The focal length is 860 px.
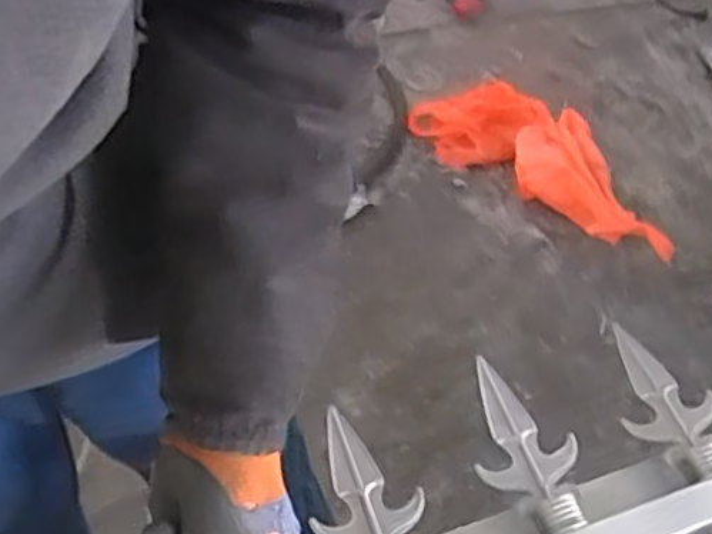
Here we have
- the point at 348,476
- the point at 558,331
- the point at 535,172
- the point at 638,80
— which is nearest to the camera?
the point at 348,476

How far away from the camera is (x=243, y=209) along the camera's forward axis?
445 mm

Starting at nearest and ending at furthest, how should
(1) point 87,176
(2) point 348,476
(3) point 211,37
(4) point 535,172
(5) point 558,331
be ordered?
(3) point 211,37
(1) point 87,176
(2) point 348,476
(5) point 558,331
(4) point 535,172

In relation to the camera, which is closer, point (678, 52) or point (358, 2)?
point (358, 2)

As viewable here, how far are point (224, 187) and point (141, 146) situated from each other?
92mm

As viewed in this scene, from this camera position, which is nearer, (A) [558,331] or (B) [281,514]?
(B) [281,514]

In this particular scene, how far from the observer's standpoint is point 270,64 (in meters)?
0.434

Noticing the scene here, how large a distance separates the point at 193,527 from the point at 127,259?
180 millimetres

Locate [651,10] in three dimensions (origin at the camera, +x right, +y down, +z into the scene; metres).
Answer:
(0.736, -0.636, 2.136)

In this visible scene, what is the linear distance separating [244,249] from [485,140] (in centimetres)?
144.3

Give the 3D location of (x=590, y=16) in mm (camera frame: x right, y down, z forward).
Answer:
(578, -615, 2127)

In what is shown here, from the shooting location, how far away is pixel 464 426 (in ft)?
4.691

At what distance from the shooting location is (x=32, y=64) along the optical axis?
13.69 inches

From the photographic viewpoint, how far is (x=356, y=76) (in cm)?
44.6

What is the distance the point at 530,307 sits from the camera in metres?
1.568

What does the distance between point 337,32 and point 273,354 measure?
162 mm

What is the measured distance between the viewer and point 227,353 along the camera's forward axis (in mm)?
442

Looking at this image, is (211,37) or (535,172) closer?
(211,37)

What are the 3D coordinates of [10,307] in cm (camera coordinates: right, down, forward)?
(-19.7, 2.4, 51.8)

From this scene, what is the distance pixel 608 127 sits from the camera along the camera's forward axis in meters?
1.912

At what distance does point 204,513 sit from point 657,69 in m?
1.846

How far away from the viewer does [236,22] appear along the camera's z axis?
0.425 meters

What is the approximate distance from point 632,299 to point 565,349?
0.175 meters
